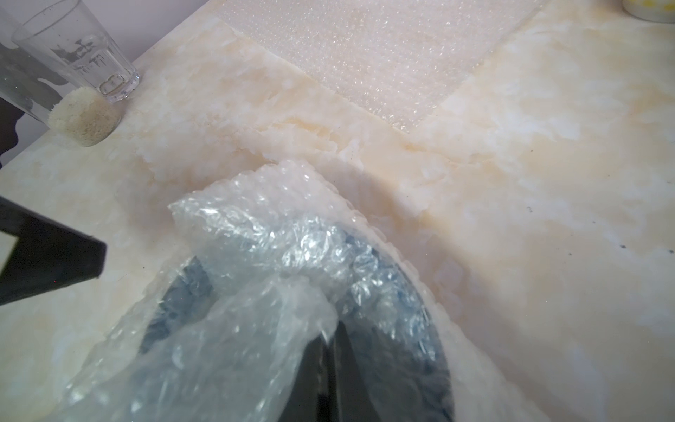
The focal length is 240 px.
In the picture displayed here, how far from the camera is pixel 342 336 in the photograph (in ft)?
0.271

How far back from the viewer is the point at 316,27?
0.310m

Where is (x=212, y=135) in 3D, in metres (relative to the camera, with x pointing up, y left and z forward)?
(0.070, 0.127, 0.258)

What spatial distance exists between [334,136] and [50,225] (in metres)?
0.181

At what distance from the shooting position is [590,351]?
0.112m

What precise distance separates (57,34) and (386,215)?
442mm

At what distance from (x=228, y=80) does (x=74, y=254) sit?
257 millimetres

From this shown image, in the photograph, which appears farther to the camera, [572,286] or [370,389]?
[572,286]

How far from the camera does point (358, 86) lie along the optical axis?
237mm

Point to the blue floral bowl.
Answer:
(398,292)

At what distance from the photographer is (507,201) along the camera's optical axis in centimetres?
15.2

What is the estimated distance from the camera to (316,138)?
217 millimetres

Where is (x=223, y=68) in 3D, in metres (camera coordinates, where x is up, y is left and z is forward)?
(0.172, 0.144, 0.321)

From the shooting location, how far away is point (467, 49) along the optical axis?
0.225 meters

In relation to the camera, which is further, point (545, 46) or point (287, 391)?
point (545, 46)

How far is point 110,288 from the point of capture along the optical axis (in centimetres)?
19.4

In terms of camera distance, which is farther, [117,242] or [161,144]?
[161,144]

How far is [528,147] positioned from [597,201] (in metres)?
0.048
